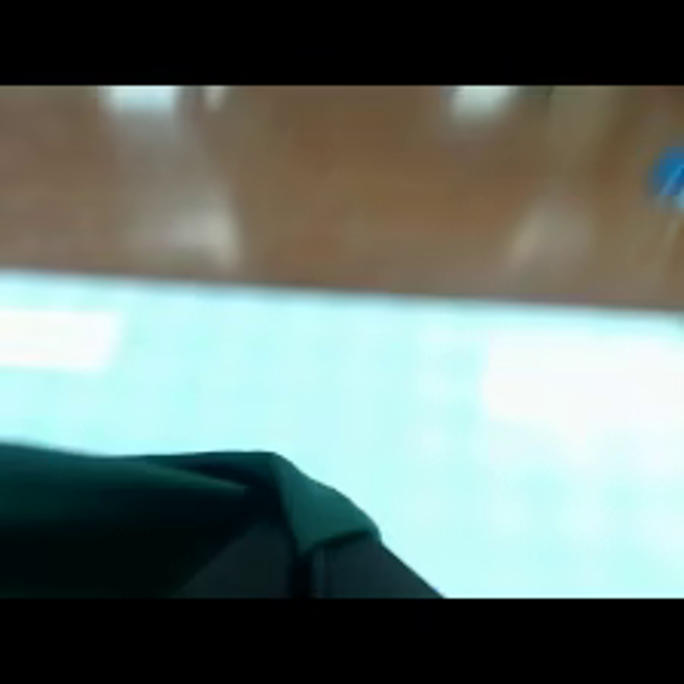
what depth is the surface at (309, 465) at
72.8 cm
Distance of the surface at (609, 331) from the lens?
79.1 cm
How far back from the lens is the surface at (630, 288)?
81.9 cm
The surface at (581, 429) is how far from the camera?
72.8 cm
